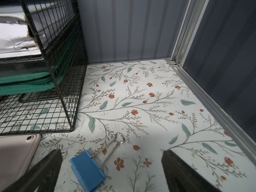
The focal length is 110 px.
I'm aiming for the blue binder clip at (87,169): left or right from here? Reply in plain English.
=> Left!
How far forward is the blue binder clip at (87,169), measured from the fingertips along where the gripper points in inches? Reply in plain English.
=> Estimated 1.3 inches.
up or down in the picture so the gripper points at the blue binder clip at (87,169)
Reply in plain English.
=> Down, in its own frame.
